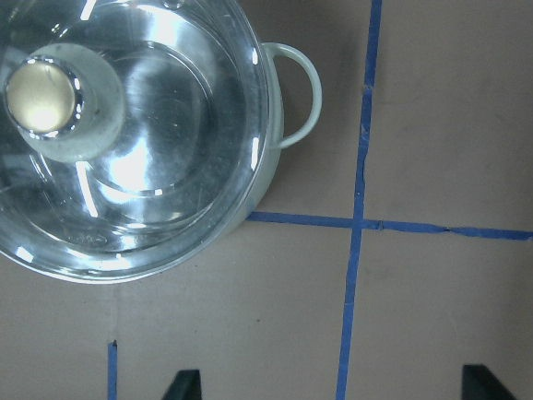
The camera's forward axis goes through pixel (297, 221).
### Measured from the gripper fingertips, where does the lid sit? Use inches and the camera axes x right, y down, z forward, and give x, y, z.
(-6.1, -6.0, 8.7)

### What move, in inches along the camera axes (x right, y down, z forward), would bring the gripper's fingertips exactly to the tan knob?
(-5.9, -5.0, 2.7)

